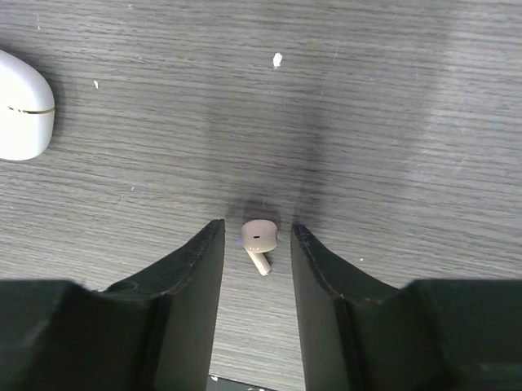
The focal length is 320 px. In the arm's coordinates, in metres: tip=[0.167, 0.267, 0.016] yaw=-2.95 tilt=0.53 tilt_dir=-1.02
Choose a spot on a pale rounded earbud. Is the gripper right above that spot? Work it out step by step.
Pale rounded earbud: pixel (258, 232)
Going straight down, the gripper lands at: (256, 233)
Offset right in the picture ≈ 0.001 m
Offset up in the picture ≈ 0.001 m
Picture right, in the arm's axes = (cos(yaw), sin(yaw)) = (cos(-2.95), sin(-2.95)) = (-0.982, -0.190)
Picture up, in the arm's axes = (-sin(yaw), cos(yaw)) = (0.190, -0.982)
Move = offset right * picture right + offset up * picture up = 0.001 * (-0.982, -0.190) + 0.001 * (0.190, -0.982) = (-0.001, -0.001) m
New position = tip + move = (0.167, 0.267) + (-0.001, -0.001) = (0.166, 0.266) m
Length of the move = sqrt((-0.001)^2 + (-0.001)^2) = 0.001 m
Lined up (within 0.02 m)? 0.001 < 0.02, so yes
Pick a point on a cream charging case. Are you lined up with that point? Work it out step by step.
Cream charging case: pixel (26, 94)
Going straight down, the gripper lands at: (256, 233)
Offset right in the picture ≈ -0.090 m
Offset up in the picture ≈ 0.061 m
Picture right, in the arm's axes = (cos(yaw), sin(yaw)) = (cos(-2.95), sin(-2.95)) = (-0.982, -0.190)
Picture up, in the arm's axes = (-sin(yaw), cos(yaw)) = (0.190, -0.982)
Move = offset right * picture right + offset up * picture up = -0.090 * (-0.982, -0.190) + 0.061 * (0.190, -0.982) = (0.100, -0.043) m
New position = tip + move = (0.167, 0.267) + (0.100, -0.043) = (0.267, 0.224) m
Length of the move = sqrt(0.100^2 + (-0.043)^2) = 0.109 m
Lined up (within 0.02 m)? 0.109 >= 0.02, so no
